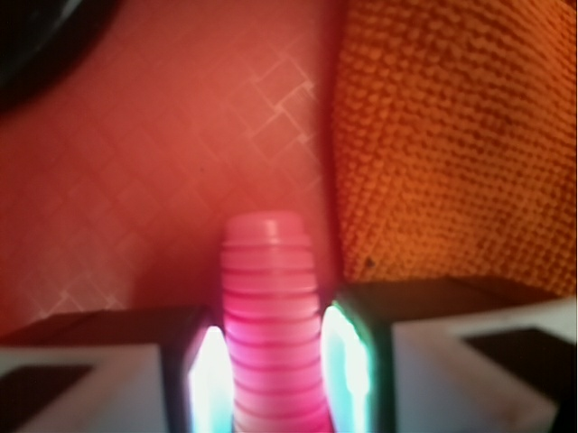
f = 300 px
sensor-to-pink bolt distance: 58 mm
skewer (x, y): no skewer visible
